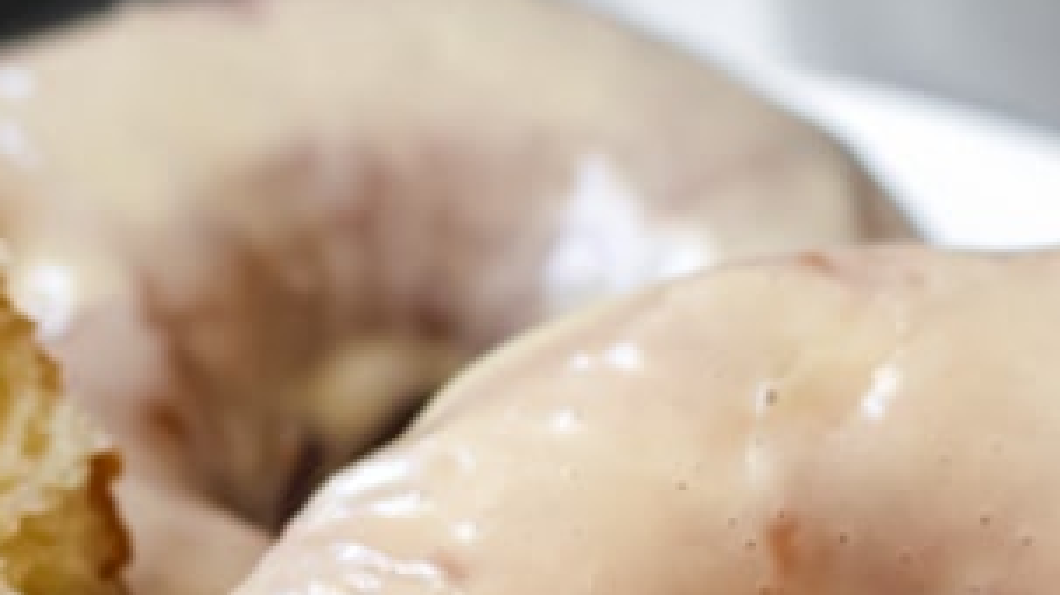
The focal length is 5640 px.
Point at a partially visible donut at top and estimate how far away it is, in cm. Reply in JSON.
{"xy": [344, 215], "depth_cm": 40.2}
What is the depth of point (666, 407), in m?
0.36
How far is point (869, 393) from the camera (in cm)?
35.7
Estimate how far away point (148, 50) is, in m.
0.41
